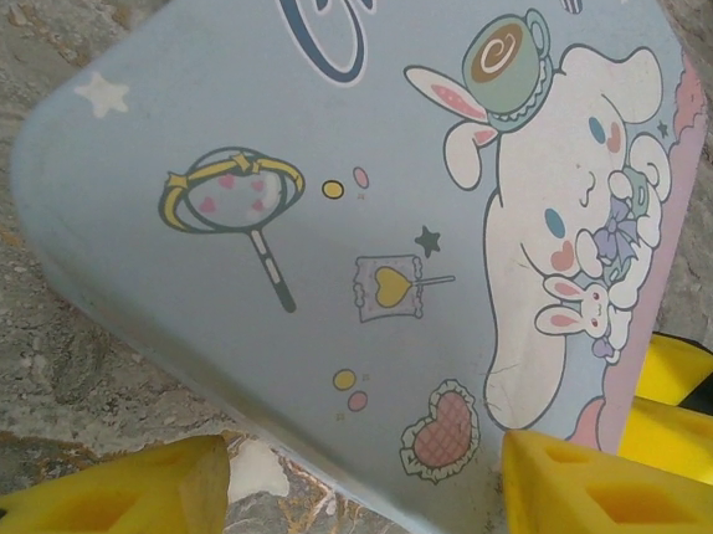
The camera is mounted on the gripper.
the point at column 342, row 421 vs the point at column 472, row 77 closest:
the point at column 342, row 421
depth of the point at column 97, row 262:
6.1 cm
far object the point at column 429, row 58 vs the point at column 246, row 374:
the point at column 429, row 58
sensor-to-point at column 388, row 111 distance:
9.0 cm
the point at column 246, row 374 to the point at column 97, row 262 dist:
2.5 cm
